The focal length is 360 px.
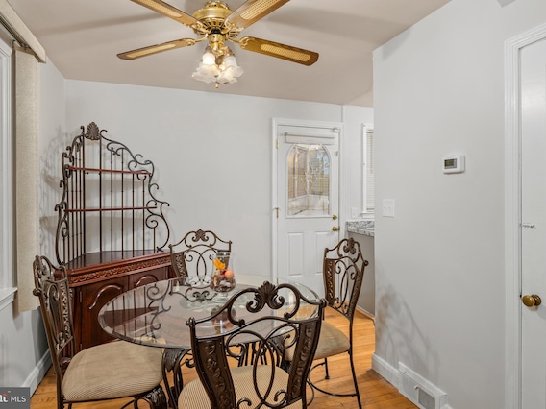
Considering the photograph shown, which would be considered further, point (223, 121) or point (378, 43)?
point (223, 121)

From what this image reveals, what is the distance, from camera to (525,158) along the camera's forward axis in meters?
1.61

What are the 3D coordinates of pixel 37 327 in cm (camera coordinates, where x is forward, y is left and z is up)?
(258, 171, -90)

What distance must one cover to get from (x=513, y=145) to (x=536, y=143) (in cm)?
10

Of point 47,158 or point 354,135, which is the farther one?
point 354,135

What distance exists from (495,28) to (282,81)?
1.92 metres

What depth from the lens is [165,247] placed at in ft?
11.7

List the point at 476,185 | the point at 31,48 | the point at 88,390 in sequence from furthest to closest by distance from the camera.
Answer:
1. the point at 31,48
2. the point at 476,185
3. the point at 88,390

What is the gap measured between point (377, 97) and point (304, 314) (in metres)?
1.66

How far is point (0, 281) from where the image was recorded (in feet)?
6.92

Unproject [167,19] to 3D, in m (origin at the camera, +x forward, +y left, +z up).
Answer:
(2.20, 0.65, 1.14)

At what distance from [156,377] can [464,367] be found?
1.61 m

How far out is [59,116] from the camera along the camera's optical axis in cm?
308

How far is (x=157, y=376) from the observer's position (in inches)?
67.0

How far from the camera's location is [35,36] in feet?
7.79

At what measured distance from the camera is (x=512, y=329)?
5.49 feet

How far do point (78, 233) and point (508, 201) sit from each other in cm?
325

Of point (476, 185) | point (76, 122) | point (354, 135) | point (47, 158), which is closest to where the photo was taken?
point (476, 185)

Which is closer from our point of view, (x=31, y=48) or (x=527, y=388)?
(x=527, y=388)

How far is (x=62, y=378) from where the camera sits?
167 cm

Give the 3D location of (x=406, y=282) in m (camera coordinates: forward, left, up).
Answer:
(2.37, -0.88, -0.52)

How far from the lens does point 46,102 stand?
2762 millimetres

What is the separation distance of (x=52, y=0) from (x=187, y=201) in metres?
2.06
